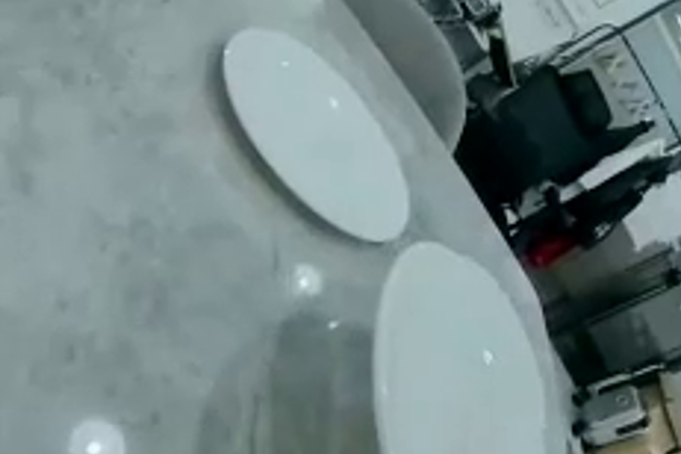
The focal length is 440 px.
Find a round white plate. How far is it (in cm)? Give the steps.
Location: (305, 119)
Edges: (231, 39), (400, 227)
Size in the image = √((400 - 231)² + (227 - 39)²) = 253 px
Physical size ≈ 14.7 cm
Distance = focal length · physical size / size in the image = 440 · 14.7 / 253 = 25.6 cm
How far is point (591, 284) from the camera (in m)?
3.29
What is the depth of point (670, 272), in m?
3.07
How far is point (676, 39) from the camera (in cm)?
247.1
